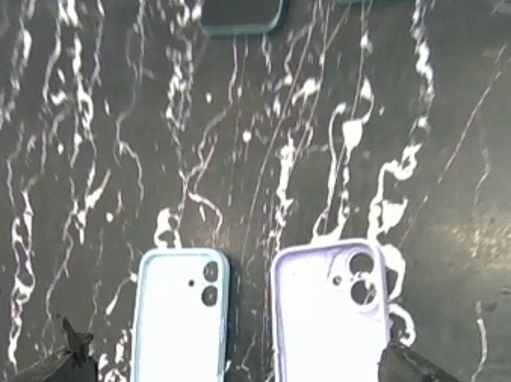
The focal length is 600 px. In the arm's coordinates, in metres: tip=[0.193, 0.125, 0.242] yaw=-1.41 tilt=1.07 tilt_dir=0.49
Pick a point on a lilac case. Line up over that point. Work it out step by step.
Lilac case: at (328, 335)
Going straight down, the gripper lands at: (434, 351)
Offset right in the image ≈ -0.065 m
Offset up in the image ≈ 0.010 m
Image right, in the arm's axes = (cos(yaw), sin(yaw)) = (cos(-1.41), sin(-1.41)) = (0.160, -0.987)
Image up, in the arm's axes = (-sin(yaw), cos(yaw)) = (0.987, 0.160)
Move = offset right · image right + offset up · image up = -0.065 · (0.160, -0.987) + 0.010 · (0.987, 0.160) = (-0.001, 0.066) m
New position = tip + move = (0.193, 0.125) + (-0.001, 0.066) = (0.192, 0.191) m
Distance to move = √((-0.001)² + 0.066²) = 0.066 m
Lined up to begin with (within 0.02 m)? 0.066 ≥ 0.02, so no
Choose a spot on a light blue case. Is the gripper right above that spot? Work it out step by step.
Light blue case: at (177, 332)
Going straight down, the gripper lands at: (434, 351)
Offset right in the image ≈ -0.185 m
Offset up in the image ≈ 0.013 m
Image right, in the arm's axes = (cos(yaw), sin(yaw)) = (cos(-1.41), sin(-1.41)) = (0.160, -0.987)
Image up, in the arm's axes = (-sin(yaw), cos(yaw)) = (0.987, 0.160)
Move = offset right · image right + offset up · image up = -0.185 · (0.160, -0.987) + 0.013 · (0.987, 0.160) = (-0.017, 0.185) m
New position = tip + move = (0.193, 0.125) + (-0.017, 0.185) = (0.176, 0.310) m
Distance to move = √((-0.017)² + 0.185²) = 0.186 m
Lined up (within 0.02 m)? 0.186 ≥ 0.02, so no
